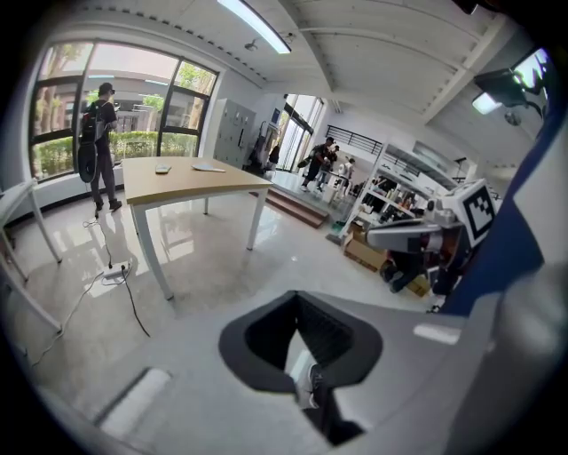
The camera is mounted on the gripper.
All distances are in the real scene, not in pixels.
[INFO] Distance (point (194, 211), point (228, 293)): 1.296 meters.
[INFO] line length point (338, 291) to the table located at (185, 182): 1.526 meters.
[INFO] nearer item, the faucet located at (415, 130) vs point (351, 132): Not in the image.
